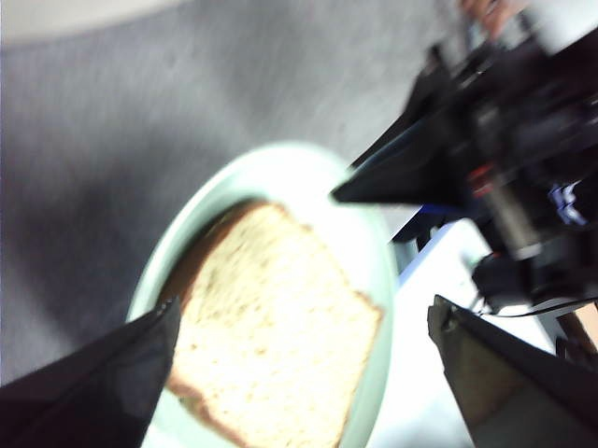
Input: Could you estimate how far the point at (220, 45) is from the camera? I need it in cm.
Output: It's about 38.9 centimeters away.
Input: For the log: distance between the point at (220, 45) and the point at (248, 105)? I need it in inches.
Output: Roughly 2.4 inches.
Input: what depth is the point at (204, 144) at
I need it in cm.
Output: The depth is 35.4 centimeters.
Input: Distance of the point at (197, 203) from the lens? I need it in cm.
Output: I'd estimate 16.1 centimeters.
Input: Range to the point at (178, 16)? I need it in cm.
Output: The point at (178, 16) sits about 37.1 centimeters away.
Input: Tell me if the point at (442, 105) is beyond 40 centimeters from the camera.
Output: nope
